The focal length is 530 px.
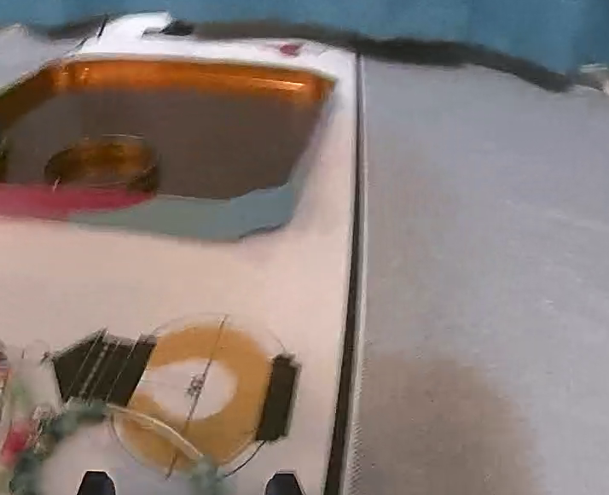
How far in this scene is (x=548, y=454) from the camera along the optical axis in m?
0.14

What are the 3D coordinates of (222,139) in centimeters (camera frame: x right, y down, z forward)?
(-4.8, -6.7, 31.9)

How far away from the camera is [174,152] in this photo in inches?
11.79

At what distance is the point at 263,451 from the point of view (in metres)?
0.14

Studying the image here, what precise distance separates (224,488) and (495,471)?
0.08m

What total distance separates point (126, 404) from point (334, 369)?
67 mm

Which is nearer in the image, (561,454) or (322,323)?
(561,454)

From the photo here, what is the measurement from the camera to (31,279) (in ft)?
0.62

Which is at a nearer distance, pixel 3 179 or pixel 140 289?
pixel 140 289

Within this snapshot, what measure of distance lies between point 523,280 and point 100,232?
0.19m

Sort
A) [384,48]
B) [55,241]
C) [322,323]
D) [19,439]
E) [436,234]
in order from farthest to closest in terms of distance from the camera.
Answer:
[384,48], [436,234], [55,241], [322,323], [19,439]

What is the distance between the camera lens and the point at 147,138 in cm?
31.9

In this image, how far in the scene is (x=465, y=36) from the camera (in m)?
0.52

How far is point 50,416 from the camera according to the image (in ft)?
0.45

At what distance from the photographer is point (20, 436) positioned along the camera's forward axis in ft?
0.42

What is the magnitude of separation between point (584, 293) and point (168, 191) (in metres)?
0.21

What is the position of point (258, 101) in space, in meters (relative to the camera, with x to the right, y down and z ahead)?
(-0.031, -0.112, 0.392)

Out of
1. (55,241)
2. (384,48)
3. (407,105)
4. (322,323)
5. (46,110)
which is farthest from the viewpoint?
(384,48)

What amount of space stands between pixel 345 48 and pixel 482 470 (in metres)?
0.53

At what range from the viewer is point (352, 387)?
0.16m

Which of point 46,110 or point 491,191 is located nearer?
point 491,191

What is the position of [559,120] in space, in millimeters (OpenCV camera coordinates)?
(244, -127, 448)

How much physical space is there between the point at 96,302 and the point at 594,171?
1.159 feet
